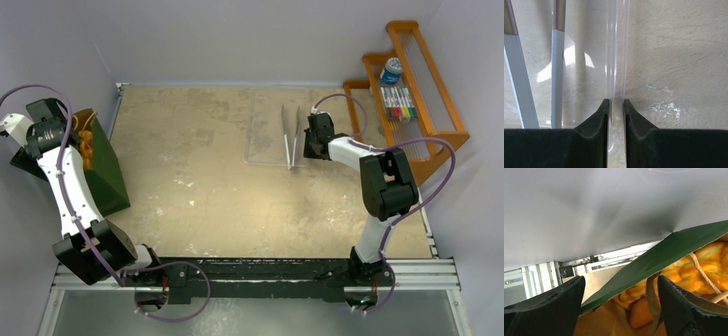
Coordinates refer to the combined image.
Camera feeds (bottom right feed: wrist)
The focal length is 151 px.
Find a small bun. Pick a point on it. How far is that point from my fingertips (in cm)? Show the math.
Where the fingertips would meet: pixel (620, 278), depth ≈ 14.8 cm
Small bun: pixel (640, 313), depth ≈ 28.1 cm
Forward = object depth - fingertip depth = 28.1 - 14.8 = 13.3 cm
Right of the fingertips ≈ 3.0 cm
Down from the fingertips ≈ 8.8 cm
Total distance = √(forward² + right² + down²) = √(13.3² + 3.0² + 8.8²) = 16.2 cm
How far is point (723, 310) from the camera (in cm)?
7.3
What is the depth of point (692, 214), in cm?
22.7
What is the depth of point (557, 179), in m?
0.084
